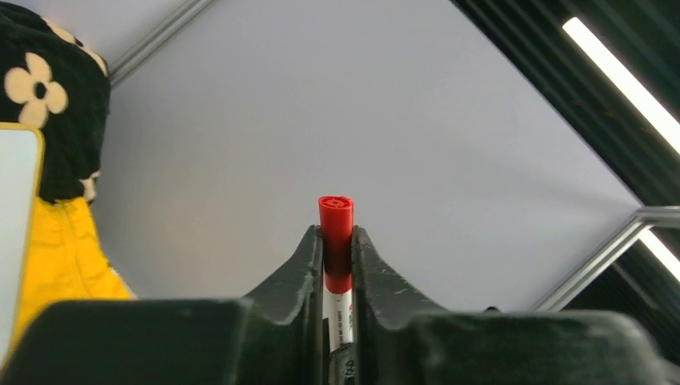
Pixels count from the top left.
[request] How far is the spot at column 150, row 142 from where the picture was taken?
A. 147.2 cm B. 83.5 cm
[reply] B
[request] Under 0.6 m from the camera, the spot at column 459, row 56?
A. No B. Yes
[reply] A
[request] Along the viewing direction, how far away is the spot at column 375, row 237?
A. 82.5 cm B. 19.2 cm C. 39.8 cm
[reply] A
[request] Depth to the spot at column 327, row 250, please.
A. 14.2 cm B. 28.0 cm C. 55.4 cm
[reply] A
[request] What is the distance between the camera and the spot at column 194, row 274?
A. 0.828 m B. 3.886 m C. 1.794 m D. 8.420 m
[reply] A
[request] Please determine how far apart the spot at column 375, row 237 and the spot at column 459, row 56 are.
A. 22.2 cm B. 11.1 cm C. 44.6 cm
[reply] C
